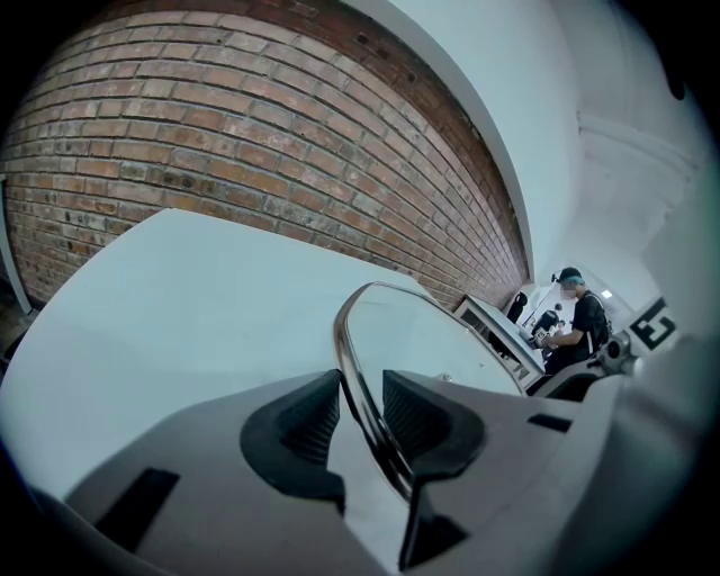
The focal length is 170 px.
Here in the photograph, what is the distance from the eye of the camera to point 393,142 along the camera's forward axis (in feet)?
1.50

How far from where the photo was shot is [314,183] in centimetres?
45.9

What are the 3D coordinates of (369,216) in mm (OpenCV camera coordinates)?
(34, -262, 592)

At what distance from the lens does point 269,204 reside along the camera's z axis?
17.38 inches

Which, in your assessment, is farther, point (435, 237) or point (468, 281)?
point (468, 281)

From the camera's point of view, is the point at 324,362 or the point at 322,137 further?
the point at 322,137

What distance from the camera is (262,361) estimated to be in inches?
5.52

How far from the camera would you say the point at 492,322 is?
45.57 inches

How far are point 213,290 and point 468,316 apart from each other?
1.63 metres

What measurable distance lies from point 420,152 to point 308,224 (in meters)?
0.48

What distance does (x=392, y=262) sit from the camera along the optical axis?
771 millimetres

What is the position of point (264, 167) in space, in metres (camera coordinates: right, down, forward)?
(-0.264, -0.337, 0.378)

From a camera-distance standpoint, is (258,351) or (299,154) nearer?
(258,351)

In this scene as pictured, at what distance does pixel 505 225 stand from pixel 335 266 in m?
1.33

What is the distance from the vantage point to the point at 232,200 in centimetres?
39.1

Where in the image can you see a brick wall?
[225, 147]

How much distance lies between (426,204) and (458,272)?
620 mm

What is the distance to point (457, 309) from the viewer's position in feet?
4.61
